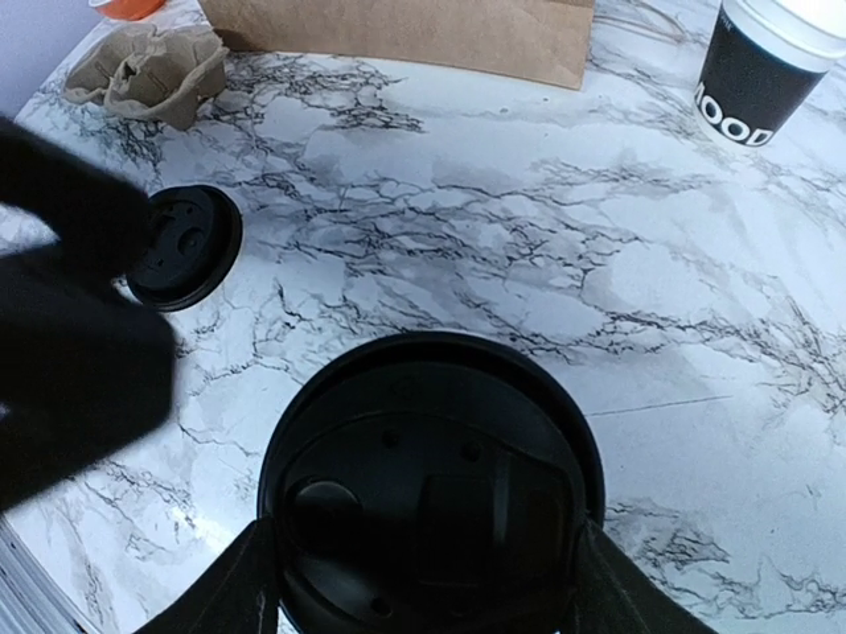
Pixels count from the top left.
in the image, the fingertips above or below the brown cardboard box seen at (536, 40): below
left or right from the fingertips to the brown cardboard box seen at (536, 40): right
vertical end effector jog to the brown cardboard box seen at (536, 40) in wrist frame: up by 13.7 centimeters
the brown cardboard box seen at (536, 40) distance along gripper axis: 25.0 centimeters
